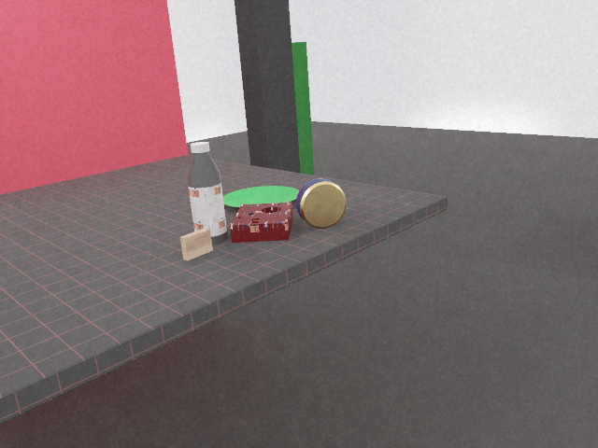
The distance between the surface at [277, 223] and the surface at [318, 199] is 85 mm.
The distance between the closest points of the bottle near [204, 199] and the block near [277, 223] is 11 mm.
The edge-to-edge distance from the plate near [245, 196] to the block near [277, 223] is 30 mm.
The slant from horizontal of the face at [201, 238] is 89°.
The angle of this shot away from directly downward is 72°.
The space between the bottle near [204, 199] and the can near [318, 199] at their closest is 126 mm.
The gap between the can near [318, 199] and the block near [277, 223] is 13 mm.
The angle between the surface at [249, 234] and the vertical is 0°.
